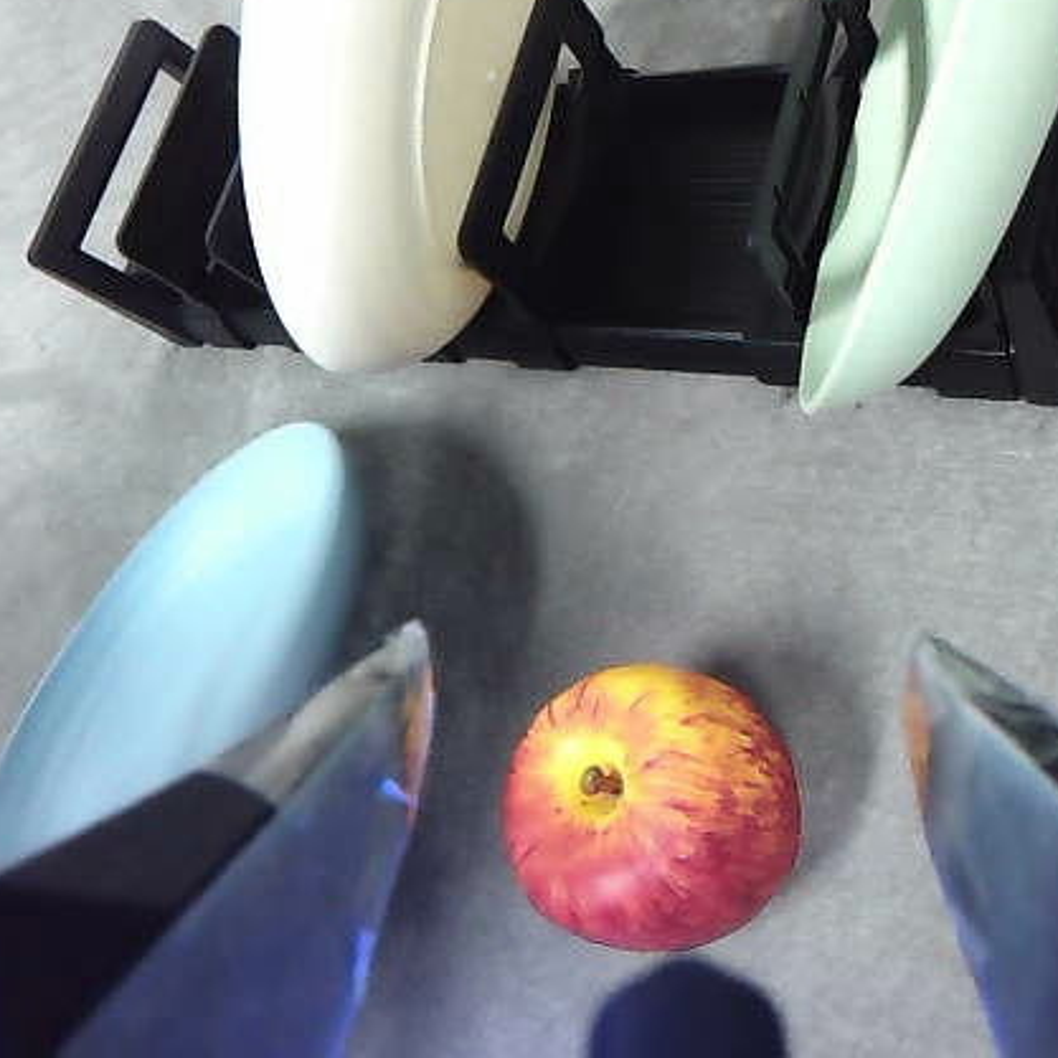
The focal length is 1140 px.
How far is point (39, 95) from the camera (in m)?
0.67
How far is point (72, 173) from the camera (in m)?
0.47
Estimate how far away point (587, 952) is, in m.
0.34
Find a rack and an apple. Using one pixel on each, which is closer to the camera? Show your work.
Rack: pixel (650, 199), depth ~ 42.1 cm
Apple: pixel (650, 808), depth ~ 26.9 cm
Comparison: 26.9 < 42.1
Closer: apple
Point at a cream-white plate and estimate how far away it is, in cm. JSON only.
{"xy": [384, 79], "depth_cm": 28.2}
